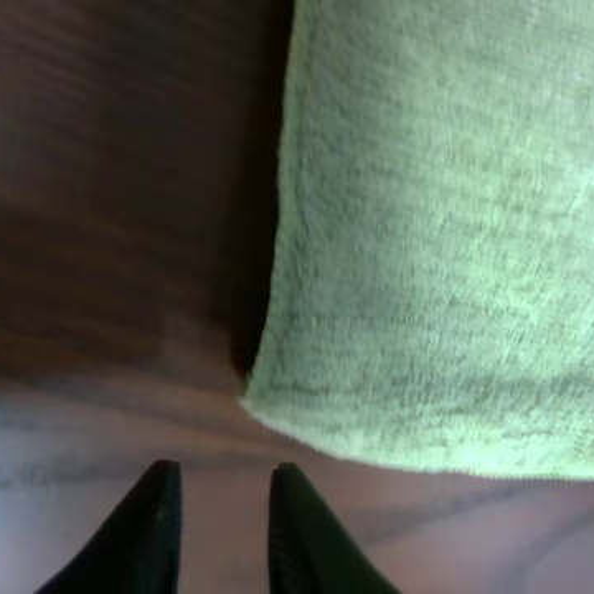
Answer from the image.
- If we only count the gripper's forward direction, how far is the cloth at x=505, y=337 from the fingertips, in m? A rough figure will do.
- 0.06 m
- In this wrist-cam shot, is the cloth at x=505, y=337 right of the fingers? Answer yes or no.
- Yes
